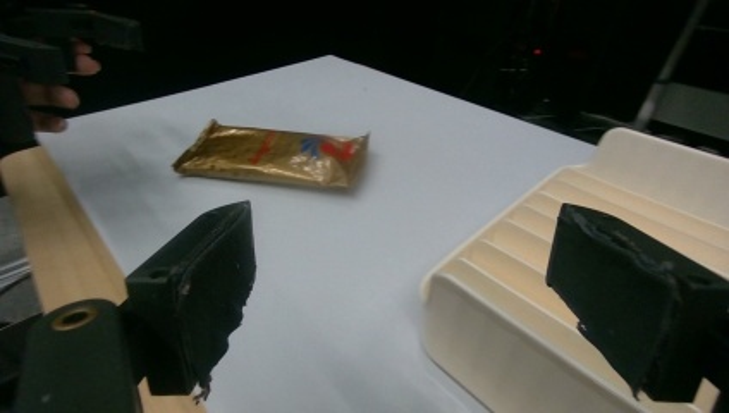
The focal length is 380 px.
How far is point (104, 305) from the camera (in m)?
0.07
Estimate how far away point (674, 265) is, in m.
0.06
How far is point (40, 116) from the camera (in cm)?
32.3
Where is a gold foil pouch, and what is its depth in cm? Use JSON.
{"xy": [245, 154], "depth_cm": 39.3}
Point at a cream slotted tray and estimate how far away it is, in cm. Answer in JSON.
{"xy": [504, 341], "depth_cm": 16.6}
